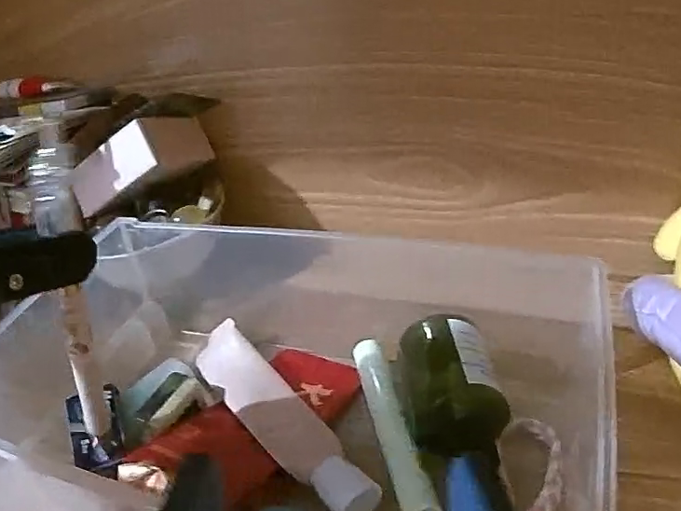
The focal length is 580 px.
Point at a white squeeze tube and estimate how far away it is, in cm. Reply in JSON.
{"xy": [277, 416], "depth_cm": 25.7}
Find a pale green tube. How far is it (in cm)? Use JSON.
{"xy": [412, 483], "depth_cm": 22.5}
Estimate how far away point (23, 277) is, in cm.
15.9
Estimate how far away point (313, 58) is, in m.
0.327
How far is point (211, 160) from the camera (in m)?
0.386
